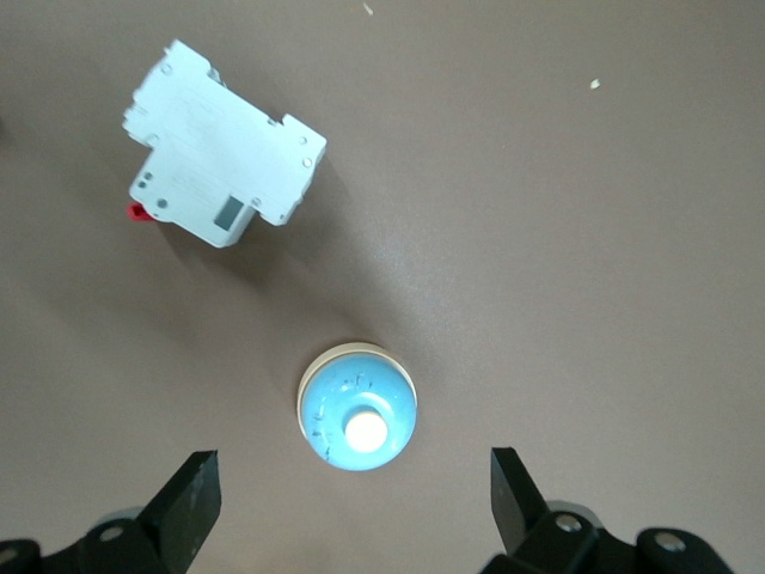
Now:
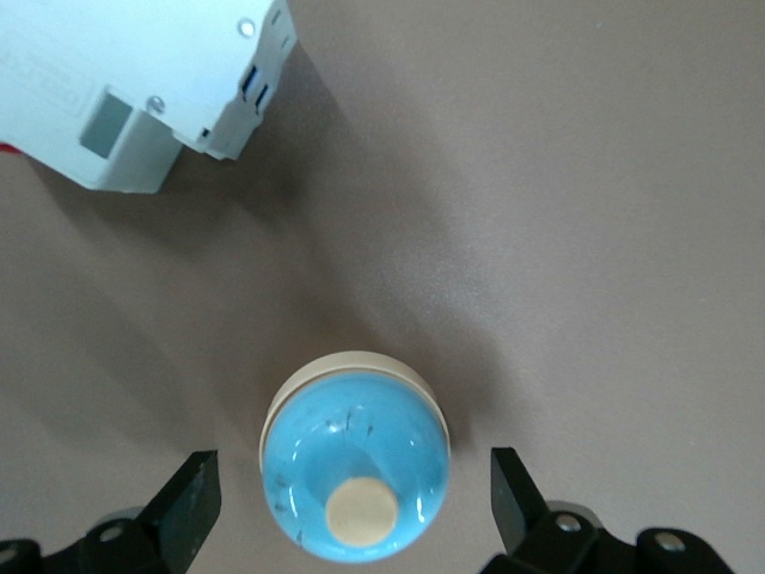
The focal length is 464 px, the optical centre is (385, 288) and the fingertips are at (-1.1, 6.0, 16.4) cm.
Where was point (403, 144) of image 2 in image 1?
[387, 214]
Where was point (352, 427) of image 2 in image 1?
[360, 383]
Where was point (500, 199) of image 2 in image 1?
[446, 248]
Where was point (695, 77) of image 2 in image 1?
[561, 176]
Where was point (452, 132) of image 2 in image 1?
[417, 207]
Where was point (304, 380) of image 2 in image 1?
[328, 359]
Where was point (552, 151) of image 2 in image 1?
[478, 219]
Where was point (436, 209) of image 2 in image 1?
[407, 254]
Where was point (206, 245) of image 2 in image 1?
[265, 275]
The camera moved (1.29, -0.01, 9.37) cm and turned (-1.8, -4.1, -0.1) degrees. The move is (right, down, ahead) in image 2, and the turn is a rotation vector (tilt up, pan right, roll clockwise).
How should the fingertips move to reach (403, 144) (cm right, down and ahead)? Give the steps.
Same point in image 1: (387, 214)
Lens distortion: small
Corrected for the turn = (387, 214) rotated by (1.8, 4.1, 0.1) degrees = (421, 199)
Shift in y = 199 - 144 = 55 px
Pixels from centre = 199 - 288 = -89 px
Depth = (focal length × move down - pixels from centre × move ahead) / shift = (464 × (-0.01) - (-89) × 9.37) / 55 = (-4.64 - (-833.93)) / 55 = 829.29 / 55 = 15.1 cm
Right of the camera = (x - centre x) × depth / focal length = (403 - 385) × 15.1 / 464 = 0.6 cm
Down from the camera = (y - centre y) × depth / focal length = (144 - 288) × 15.1 / 464 = -4.7 cm
From the fingertips = (right, down, depth) - fingertips = (0.6, -4.7, 15.1) - (-1.1, 6.0, 16.4) = (1.7, -10.7, -1.3) cm
Would closing now pinch that exact spot? no
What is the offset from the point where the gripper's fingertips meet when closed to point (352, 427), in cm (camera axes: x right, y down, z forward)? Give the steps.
Same point in image 1: (360, 383)
Lens distortion: small
Corrected for the turn = (360, 383) rotated by (1.8, 4.1, 0.1) degrees = (393, 368)
Shift in y = 368 - 427 = -59 px
Pixels from centre = 368 - 288 = 80 px
Depth = (focal length × move down - pixels from centre × move ahead) / shift = (464 × (-0.01) - 80 × 9.37) / (-59) = (-4.64 - 749.6) / (-59) = -754.24 / (-59) = 12.8 cm
Right of the camera = (x - centre x) × depth / focal length = (352 - 385) × 12.8 / 464 = -0.9 cm
Down from the camera = (y - centre y) × depth / focal length = (427 - 288) × 12.8 / 464 = 3.8 cm
From the fingertips = (right, down, depth) - fingertips = (-0.9, 3.8, 12.8) - (-1.1, 6.0, 16.4) = (0.2, -2.2, -3.6) cm
Would closing now pinch that exact spot? no
